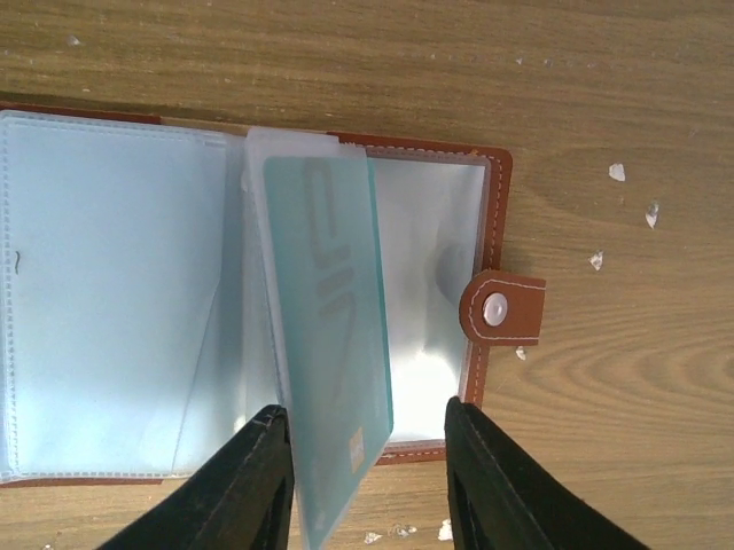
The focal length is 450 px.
In the pointing direction, the distance still to close between the jaws and the teal credit card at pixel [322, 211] is 3.2 cm.
The sideways correction needed to align the end effector with the teal credit card is 1.1 cm left.
Seen from the hand camera, aiming at the teal credit card calls for a shift up.
